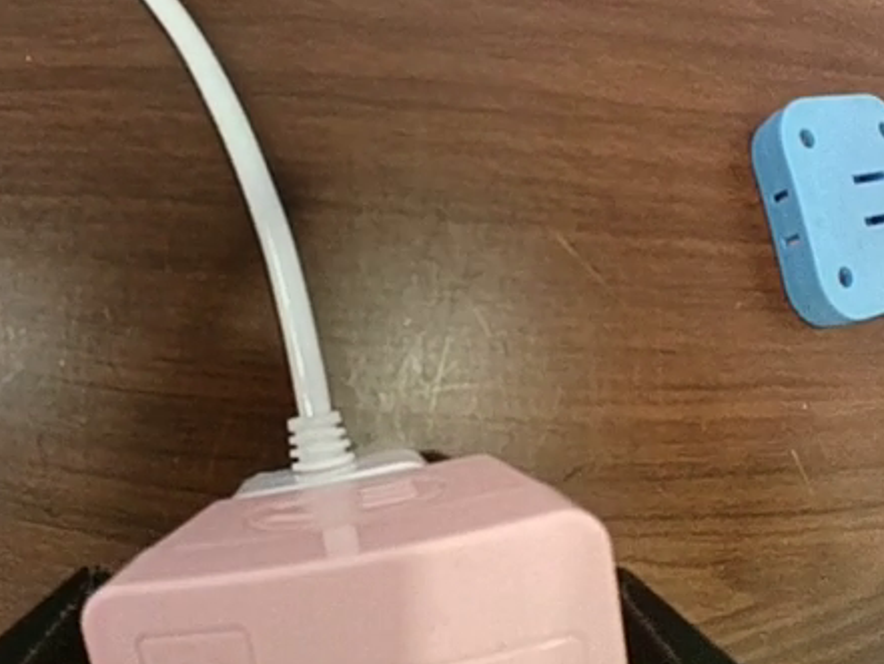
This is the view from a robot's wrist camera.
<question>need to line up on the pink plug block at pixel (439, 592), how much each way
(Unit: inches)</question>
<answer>right 0.3, then up 1.2</answer>
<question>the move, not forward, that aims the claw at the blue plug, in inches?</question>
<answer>right 5.3, then up 1.8</answer>
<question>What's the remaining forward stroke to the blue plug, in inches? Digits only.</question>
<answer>3.5</answer>
